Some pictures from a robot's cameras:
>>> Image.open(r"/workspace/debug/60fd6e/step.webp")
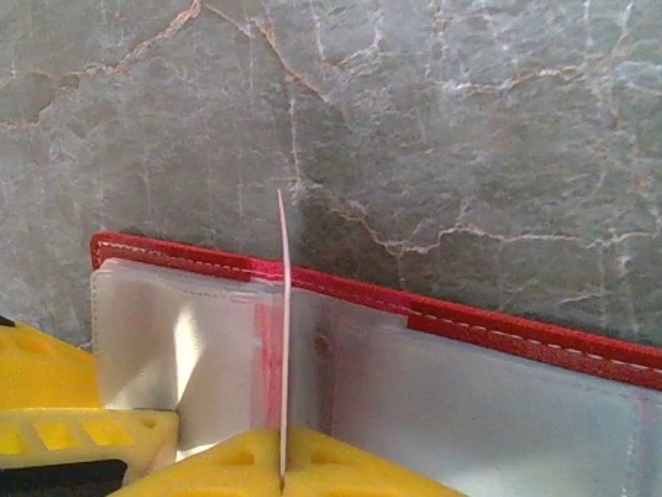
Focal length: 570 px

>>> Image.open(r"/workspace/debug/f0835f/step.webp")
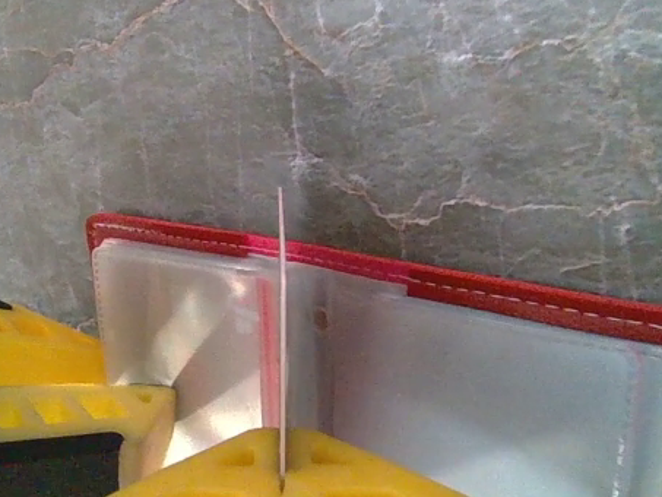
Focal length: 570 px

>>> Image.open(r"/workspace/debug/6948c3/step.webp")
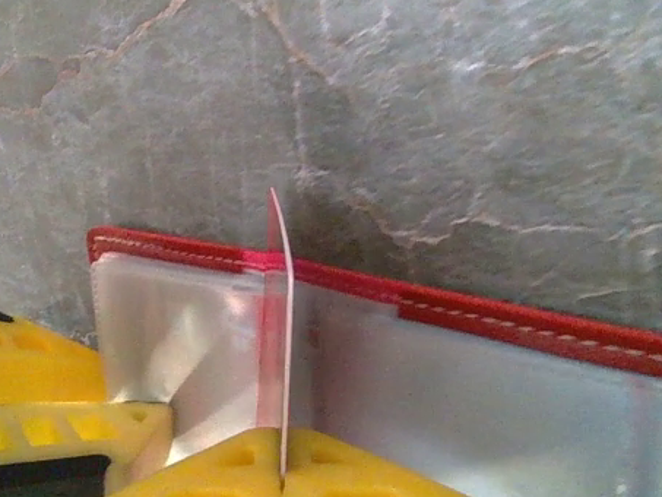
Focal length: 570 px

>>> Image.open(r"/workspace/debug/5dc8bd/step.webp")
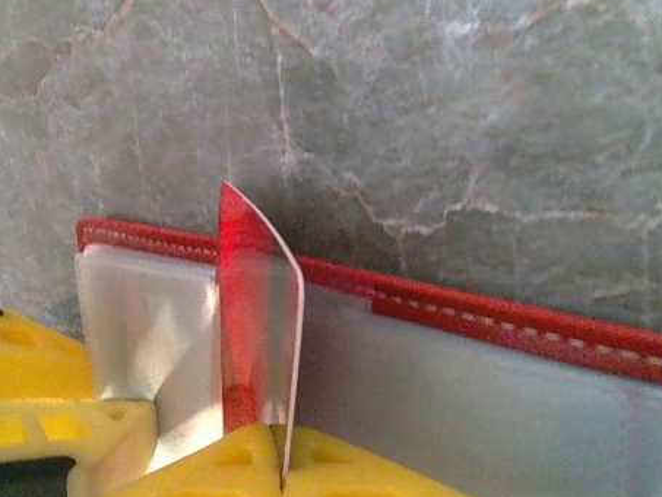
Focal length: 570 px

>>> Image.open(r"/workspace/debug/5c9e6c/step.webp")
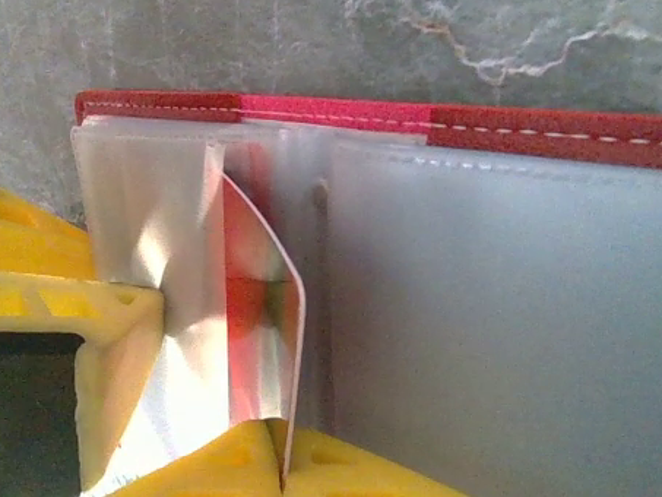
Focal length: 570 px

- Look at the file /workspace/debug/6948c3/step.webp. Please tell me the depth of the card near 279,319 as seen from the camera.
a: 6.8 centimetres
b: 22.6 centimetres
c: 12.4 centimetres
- c
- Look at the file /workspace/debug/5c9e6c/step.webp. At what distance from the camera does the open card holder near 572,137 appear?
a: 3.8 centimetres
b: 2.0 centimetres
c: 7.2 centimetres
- c
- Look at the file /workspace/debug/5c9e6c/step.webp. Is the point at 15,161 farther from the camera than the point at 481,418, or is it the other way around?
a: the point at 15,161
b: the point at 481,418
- a
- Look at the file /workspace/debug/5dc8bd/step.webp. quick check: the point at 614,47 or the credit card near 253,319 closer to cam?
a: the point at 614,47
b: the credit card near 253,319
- a
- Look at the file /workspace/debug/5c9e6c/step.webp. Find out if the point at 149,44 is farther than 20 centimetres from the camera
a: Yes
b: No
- b
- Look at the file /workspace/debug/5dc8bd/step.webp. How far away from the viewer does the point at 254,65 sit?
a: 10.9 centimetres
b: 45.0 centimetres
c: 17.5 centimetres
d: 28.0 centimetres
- a
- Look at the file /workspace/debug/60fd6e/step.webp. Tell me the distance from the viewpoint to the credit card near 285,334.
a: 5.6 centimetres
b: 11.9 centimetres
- b
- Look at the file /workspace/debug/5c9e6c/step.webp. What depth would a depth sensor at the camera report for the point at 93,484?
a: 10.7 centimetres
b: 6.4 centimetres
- a
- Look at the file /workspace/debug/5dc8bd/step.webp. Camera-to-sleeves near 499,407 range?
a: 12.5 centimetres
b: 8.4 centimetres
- b
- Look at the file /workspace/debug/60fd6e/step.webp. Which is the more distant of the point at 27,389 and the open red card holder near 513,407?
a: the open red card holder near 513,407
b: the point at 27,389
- b
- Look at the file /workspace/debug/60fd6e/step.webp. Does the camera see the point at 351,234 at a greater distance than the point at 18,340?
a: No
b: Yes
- a
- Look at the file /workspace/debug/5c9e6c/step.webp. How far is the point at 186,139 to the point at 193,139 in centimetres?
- 0.2 centimetres
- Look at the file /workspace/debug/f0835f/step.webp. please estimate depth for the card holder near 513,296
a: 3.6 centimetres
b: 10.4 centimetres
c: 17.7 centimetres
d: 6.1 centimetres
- b
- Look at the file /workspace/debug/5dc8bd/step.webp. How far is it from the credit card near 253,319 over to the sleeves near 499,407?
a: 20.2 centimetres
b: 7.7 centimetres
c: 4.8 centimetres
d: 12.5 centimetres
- c
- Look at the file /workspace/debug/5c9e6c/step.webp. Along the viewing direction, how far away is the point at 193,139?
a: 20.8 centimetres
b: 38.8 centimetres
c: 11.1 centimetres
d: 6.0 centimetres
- c
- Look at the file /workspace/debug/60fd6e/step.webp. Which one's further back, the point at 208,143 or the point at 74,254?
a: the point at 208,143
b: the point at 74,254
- b
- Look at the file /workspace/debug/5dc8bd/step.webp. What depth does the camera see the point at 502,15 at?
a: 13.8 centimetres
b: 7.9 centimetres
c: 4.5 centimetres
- b
